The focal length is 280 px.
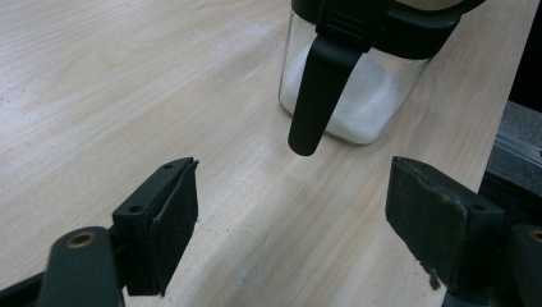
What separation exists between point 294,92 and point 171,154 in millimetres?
81

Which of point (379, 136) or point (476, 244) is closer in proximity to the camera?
point (476, 244)

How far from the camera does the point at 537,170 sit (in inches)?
31.20

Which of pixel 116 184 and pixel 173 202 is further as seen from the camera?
pixel 116 184

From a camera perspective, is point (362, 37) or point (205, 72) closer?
point (362, 37)

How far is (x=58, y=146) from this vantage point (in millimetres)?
154

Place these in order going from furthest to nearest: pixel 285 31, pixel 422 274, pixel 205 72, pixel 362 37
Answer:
1. pixel 285 31
2. pixel 205 72
3. pixel 422 274
4. pixel 362 37

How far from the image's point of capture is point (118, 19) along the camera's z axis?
231 millimetres

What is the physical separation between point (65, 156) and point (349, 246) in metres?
0.159

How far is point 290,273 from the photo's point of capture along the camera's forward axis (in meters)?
0.129

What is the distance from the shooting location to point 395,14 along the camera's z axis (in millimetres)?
107

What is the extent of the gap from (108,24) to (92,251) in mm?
228

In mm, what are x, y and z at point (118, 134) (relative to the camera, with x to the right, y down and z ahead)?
(-90, -11, 163)

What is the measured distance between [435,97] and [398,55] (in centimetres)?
11.8

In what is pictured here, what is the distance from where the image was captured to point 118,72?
194 mm

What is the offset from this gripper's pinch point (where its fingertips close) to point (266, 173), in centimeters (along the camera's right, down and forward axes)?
(-1.3, 0.5, 4.7)

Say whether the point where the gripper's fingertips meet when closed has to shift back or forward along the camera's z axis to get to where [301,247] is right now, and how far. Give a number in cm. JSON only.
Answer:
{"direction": "forward", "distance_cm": 2.4}

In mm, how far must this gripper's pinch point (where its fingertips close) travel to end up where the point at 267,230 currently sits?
44

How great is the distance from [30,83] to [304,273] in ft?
0.675

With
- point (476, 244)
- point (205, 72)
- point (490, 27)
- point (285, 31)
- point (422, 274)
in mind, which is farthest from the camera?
point (490, 27)

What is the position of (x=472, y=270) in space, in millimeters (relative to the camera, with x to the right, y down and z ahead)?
(49, 28, 66)

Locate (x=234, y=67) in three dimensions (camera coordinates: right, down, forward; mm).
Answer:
(-27, -65, 209)

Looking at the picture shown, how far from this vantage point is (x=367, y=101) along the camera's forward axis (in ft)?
0.490

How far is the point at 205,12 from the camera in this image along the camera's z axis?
9.83 inches

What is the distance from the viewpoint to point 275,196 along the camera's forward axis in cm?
15.1

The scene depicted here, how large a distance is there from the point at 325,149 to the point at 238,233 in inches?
2.96

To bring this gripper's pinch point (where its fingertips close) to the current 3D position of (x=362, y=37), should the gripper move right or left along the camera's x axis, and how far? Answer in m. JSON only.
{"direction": "right", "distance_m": 0.025}
